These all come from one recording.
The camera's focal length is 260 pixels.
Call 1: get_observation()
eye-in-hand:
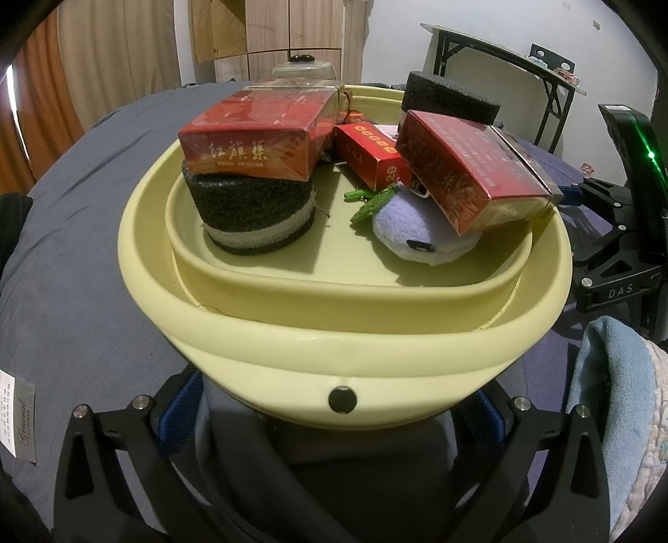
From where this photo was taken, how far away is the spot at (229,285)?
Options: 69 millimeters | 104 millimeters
104 millimeters
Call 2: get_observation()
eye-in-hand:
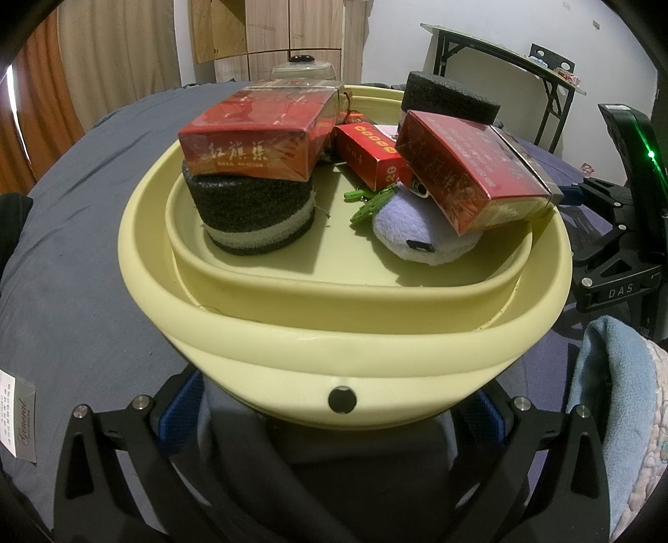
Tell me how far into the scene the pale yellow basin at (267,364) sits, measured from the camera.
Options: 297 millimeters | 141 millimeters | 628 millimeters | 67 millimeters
67 millimeters
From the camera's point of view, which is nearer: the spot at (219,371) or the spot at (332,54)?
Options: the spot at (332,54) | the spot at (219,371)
the spot at (219,371)
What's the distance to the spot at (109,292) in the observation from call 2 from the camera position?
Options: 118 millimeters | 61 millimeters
118 millimeters
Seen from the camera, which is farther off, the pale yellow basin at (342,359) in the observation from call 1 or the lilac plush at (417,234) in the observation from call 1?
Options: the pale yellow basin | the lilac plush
the lilac plush
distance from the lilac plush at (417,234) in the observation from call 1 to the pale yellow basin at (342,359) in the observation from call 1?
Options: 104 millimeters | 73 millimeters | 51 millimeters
73 millimeters
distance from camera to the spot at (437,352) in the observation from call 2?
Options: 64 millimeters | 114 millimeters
64 millimeters
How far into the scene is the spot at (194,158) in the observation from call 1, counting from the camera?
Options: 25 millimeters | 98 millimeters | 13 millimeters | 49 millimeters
98 millimeters
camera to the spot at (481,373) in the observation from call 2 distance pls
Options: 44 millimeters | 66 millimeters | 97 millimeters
66 millimeters
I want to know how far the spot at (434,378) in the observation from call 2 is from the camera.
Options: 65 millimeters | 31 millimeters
65 millimeters
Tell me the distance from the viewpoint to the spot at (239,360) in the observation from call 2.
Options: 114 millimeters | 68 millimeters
68 millimeters
